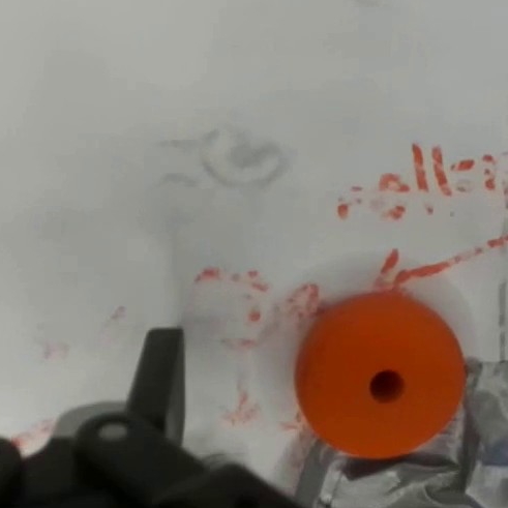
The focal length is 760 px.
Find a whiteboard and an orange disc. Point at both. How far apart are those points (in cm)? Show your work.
Whiteboard: pixel (38, 121), depth ≈ 15.5 cm
Orange disc: pixel (379, 369), depth ≈ 16.5 cm
Offset across the image ≈ 8.8 cm
Depth offset = 16.5 - 15.5 = 1.0 cm
Distance = √(offset across the image² + depth offset²) = √(8.8² + 1.0²) = 8.9 cm
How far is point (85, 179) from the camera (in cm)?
16.0
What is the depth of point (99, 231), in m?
0.16
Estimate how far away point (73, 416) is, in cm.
17.9
